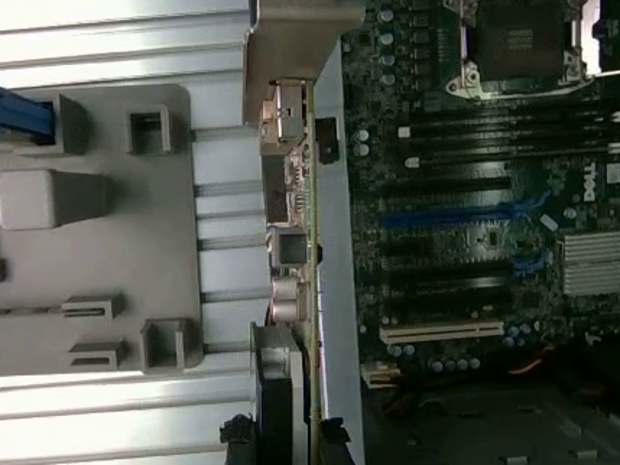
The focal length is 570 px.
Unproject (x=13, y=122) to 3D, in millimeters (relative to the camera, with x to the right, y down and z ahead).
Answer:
(-161, -61, 299)

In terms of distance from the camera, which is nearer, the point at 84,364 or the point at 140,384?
the point at 84,364

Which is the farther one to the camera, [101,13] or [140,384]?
[140,384]

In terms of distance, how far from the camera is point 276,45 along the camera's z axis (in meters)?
0.136

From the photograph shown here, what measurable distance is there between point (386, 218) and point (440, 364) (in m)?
0.113

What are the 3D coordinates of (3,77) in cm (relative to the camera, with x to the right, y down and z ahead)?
(-21.9, -11.2, 39.3)

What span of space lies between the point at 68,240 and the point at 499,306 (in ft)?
1.041

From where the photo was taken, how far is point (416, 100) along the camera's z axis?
40.4 cm

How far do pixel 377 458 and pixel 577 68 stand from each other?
29.2cm

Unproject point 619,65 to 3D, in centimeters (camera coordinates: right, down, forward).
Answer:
(21.2, -11.4, 41.9)

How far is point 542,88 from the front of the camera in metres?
0.412

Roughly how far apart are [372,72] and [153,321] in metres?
0.233

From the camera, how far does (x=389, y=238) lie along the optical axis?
16.20 inches

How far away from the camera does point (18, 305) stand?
39.9 centimetres

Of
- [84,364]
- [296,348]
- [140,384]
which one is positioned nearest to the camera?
[296,348]

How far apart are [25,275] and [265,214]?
0.182 m

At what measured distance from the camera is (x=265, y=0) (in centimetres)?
12.5

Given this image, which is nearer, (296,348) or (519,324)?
(296,348)

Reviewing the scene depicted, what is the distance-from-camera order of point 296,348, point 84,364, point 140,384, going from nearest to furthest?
1. point 296,348
2. point 84,364
3. point 140,384

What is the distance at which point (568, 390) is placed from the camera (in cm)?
36.6

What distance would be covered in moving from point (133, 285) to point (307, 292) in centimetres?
28.9

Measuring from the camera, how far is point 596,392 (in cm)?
36.2

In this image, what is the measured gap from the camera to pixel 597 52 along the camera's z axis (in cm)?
40.1
